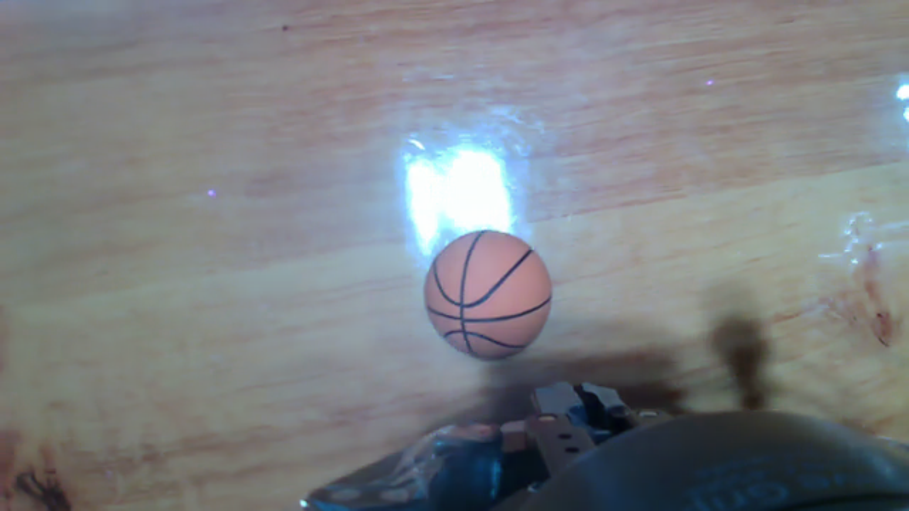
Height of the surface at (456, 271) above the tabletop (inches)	2.1
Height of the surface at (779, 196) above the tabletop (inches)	0.0
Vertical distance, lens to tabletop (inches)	13.2
